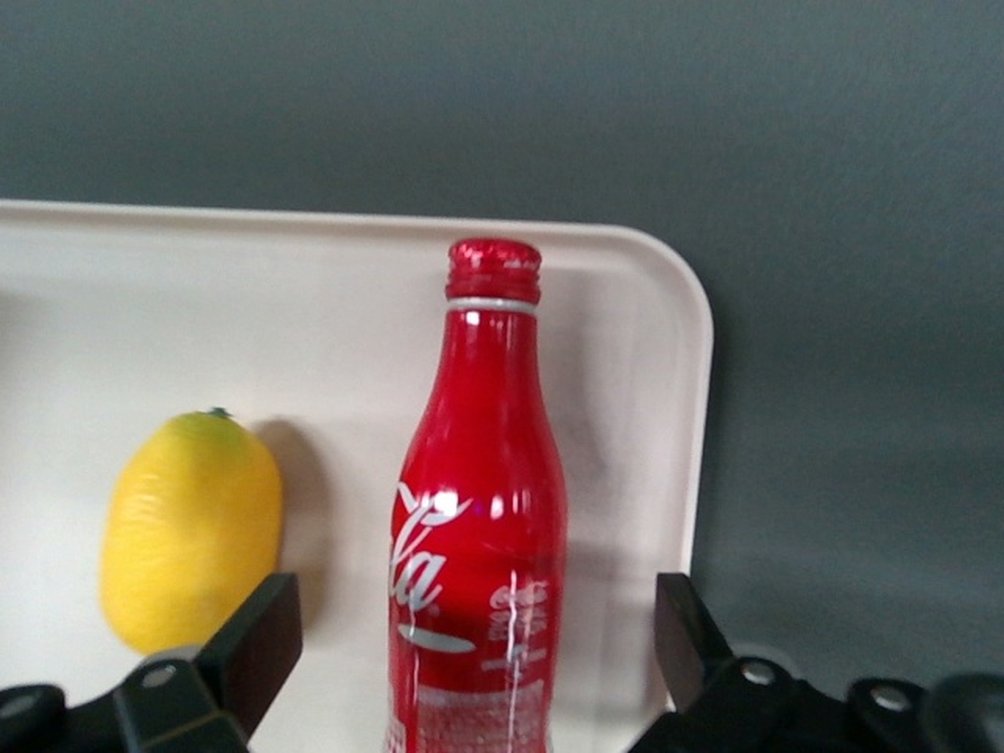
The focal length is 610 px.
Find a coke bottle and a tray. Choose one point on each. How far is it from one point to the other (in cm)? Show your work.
Coke bottle: pixel (479, 532), depth ≈ 14.8 cm
Tray: pixel (314, 297), depth ≈ 23.0 cm
Gap across the image ≈ 9.6 cm
Depth gap = 23.0 - 14.8 = 8.2 cm
Distance = √(gap across the image² + depth gap²) = √(9.6² + 8.2²) = 12.6 cm
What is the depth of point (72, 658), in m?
0.244
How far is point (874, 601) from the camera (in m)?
0.191
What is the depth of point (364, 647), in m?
0.221
